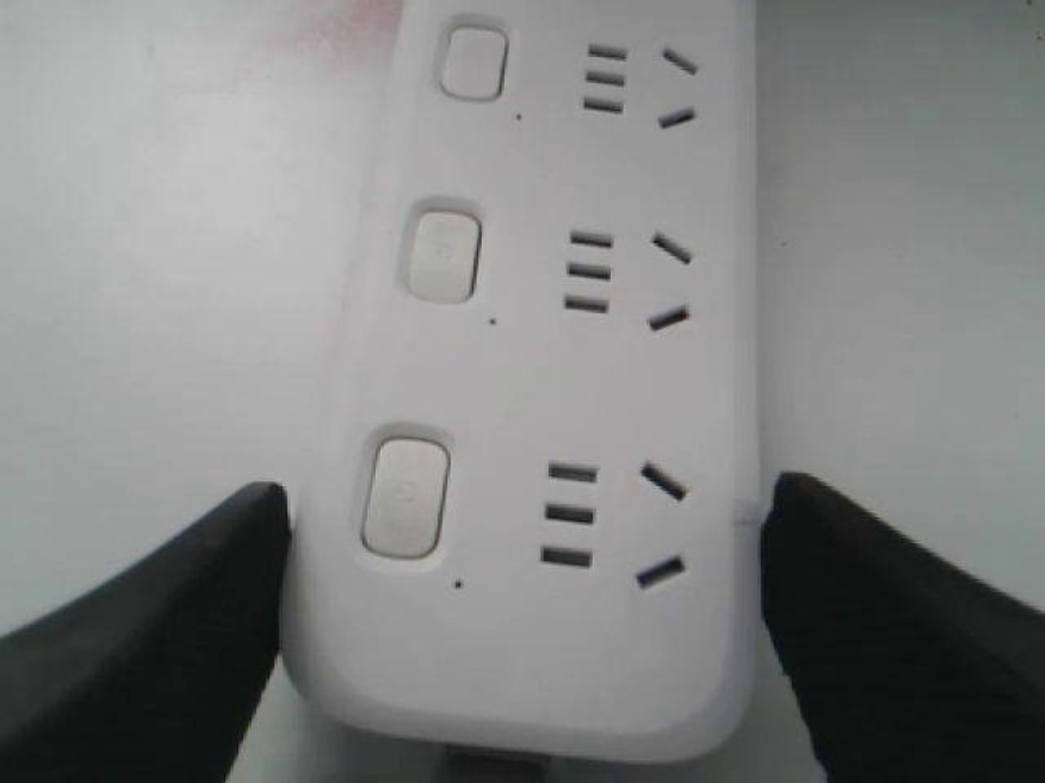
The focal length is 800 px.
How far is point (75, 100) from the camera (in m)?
0.175
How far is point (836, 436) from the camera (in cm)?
16.1
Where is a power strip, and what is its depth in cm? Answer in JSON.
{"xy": [520, 575], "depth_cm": 10.6}
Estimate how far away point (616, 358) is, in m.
0.119
